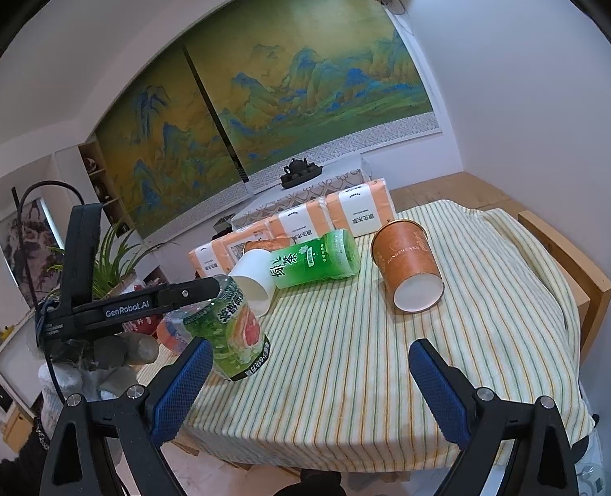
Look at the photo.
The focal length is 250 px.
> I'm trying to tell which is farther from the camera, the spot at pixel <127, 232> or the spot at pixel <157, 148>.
spot at pixel <127, 232>
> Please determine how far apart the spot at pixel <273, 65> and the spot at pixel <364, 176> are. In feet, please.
3.9
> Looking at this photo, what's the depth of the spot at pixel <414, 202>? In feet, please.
4.5
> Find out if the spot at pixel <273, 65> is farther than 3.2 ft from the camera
yes
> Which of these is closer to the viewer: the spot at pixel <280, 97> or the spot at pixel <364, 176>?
spot at pixel <364, 176>
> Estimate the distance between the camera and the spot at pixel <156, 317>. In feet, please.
1.7
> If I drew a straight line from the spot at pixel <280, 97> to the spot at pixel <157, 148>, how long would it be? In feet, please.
4.0
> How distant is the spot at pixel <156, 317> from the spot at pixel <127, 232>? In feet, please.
8.2
